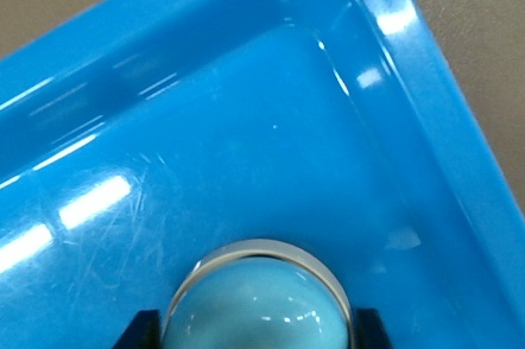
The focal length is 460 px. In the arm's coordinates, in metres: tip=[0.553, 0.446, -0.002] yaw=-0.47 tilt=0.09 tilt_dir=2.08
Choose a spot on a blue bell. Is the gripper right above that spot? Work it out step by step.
Blue bell: pixel (258, 347)
Going straight down, the gripper lands at: (257, 327)
Gap right in the image ≈ 0.005 m
Gap up in the image ≈ 0.012 m, ignoring height (the point only appears below the landing spot because of the viewpoint)
Image right, in the arm's axes = (cos(yaw), sin(yaw)) = (cos(-0.47), sin(-0.47)) = (0.892, -0.453)
Image up, in the arm's axes = (-sin(yaw), cos(yaw)) = (0.453, 0.892)
Move = gap right * image right + gap up * image up = 0.005 * (0.892, -0.453) + 0.012 * (0.453, 0.892) = (0.010, 0.008) m
New position = tip + move = (0.553, 0.446) + (0.010, 0.008) = (0.563, 0.454) m
Distance to move = sqrt(0.010^2 + 0.008^2) = 0.013 m
Lined up (within 0.02 m)? 0.013 < 0.02, so yes
